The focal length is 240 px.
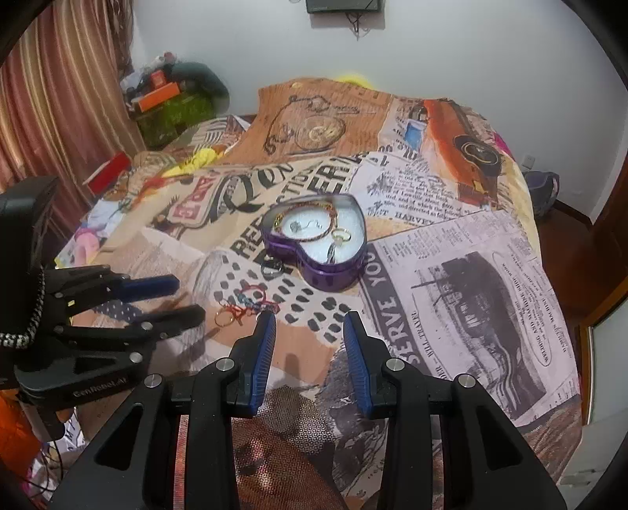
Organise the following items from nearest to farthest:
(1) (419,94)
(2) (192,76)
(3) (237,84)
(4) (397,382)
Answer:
(4) (397,382) → (1) (419,94) → (2) (192,76) → (3) (237,84)

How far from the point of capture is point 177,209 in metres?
0.315

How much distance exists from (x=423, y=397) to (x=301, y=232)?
186mm

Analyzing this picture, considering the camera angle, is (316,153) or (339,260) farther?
(316,153)

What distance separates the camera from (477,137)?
48.2 cm

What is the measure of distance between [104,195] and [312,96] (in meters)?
0.886

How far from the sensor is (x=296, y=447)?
0.103m

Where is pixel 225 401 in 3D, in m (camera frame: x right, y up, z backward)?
(-0.025, -0.045, -0.064)

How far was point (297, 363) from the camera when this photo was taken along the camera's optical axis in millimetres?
156

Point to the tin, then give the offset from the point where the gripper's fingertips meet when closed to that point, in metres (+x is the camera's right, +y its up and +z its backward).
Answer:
(329, 270), offset (0.018, 0.028, -0.062)

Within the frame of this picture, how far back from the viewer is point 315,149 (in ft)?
1.730

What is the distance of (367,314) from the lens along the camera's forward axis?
0.186m

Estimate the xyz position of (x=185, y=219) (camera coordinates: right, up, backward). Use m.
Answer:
(-0.168, 0.055, -0.308)

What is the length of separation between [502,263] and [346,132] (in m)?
0.460

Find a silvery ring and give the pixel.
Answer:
[332,250]

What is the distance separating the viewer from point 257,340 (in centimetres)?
9.6

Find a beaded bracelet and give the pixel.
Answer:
[309, 228]

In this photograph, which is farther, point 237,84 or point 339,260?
point 237,84

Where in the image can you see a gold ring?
[342,234]

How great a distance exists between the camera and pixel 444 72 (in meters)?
0.853
